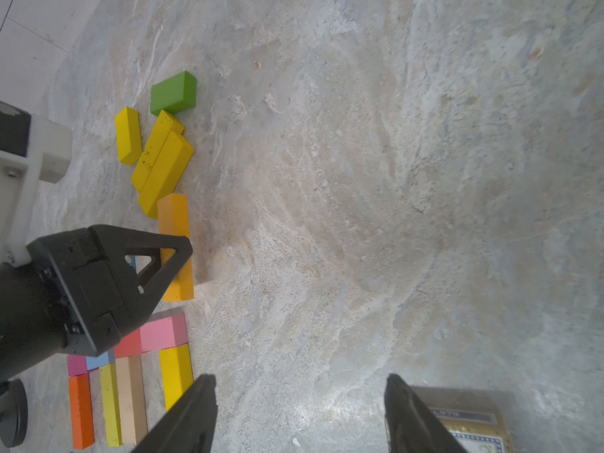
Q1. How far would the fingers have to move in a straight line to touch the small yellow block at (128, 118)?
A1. 364mm

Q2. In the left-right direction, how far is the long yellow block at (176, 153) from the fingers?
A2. left by 129mm

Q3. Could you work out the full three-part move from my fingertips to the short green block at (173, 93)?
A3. left by 135mm / up by 97mm / forward by 245mm

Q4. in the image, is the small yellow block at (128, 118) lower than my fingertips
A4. no

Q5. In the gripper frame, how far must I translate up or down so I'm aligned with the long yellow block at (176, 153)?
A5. up by 44mm

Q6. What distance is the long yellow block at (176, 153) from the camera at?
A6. 267mm

